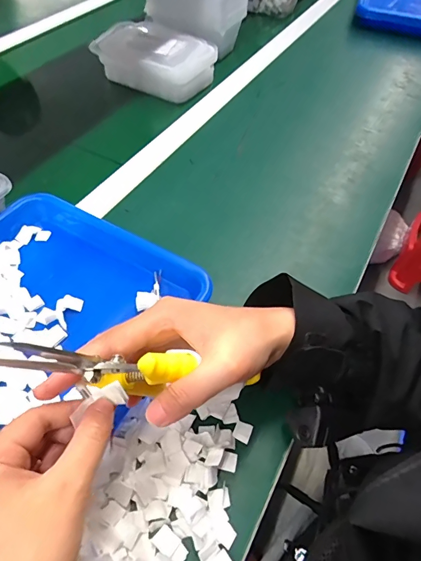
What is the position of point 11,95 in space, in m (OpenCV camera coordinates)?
(-0.616, -0.571, 1.195)

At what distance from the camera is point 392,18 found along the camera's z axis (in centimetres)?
80.1

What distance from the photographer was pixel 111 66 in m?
0.65

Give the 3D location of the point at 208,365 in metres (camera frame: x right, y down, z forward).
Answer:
(-0.001, 0.048, 0.219)

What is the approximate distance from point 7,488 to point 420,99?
2.599 feet

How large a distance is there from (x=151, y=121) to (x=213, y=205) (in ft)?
0.90

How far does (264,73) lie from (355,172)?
0.847ft

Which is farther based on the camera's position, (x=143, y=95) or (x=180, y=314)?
(x=143, y=95)

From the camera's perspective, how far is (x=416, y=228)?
1429mm

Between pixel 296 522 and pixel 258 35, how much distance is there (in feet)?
3.21

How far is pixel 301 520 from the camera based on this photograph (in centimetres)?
43.4

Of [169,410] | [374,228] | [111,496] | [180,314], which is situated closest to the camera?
[169,410]

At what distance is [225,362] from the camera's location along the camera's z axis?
0.22 metres

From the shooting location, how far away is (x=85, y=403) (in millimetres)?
239

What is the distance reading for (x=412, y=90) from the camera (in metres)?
0.69

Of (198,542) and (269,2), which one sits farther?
(269,2)

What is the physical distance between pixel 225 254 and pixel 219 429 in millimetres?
204

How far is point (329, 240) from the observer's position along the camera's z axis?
46.1cm

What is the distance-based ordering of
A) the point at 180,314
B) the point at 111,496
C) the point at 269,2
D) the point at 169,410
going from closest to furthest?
the point at 169,410, the point at 180,314, the point at 111,496, the point at 269,2

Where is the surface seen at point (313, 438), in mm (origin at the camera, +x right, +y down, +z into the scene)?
(76, 117, 286)

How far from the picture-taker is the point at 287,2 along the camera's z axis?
2.782 ft

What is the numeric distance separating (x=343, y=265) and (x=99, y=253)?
275 millimetres

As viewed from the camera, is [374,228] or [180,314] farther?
[374,228]
